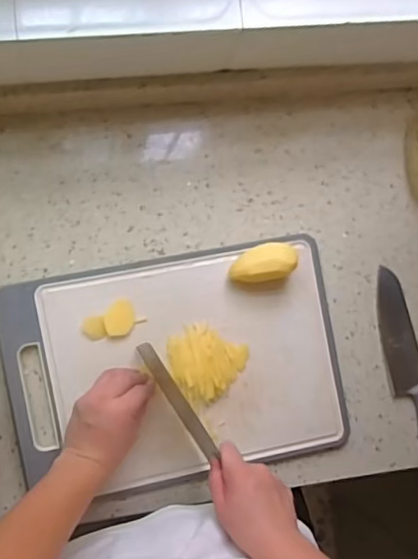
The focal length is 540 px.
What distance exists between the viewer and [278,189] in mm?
746

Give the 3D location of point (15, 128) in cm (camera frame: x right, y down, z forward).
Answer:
(-24.6, -18.9, 67.7)

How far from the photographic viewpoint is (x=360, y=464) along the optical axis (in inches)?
28.81

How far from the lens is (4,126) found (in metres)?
0.676

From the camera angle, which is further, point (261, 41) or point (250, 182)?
point (250, 182)

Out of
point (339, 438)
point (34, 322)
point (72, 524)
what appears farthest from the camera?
point (339, 438)

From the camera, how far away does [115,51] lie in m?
0.625

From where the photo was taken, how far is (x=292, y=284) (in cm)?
71.3

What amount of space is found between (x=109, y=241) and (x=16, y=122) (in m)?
0.189

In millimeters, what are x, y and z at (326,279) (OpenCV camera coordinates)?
(157, 2, 753)

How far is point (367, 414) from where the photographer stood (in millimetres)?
744

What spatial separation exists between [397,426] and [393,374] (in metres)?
0.071

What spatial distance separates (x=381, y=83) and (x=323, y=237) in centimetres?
21.0

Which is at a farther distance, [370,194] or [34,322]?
[370,194]

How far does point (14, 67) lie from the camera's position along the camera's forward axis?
61.0 centimetres

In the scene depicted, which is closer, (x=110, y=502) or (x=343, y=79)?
(x=110, y=502)

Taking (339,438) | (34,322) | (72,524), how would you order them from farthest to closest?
(339,438)
(34,322)
(72,524)

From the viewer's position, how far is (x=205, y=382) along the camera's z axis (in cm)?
67.3

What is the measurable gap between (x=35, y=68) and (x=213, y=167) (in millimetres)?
248

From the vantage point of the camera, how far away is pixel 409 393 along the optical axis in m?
0.749

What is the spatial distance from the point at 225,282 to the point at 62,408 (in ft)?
0.856

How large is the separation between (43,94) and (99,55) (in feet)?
0.272

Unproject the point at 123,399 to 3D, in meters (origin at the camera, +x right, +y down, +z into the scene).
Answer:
(-0.095, 0.134, 0.583)
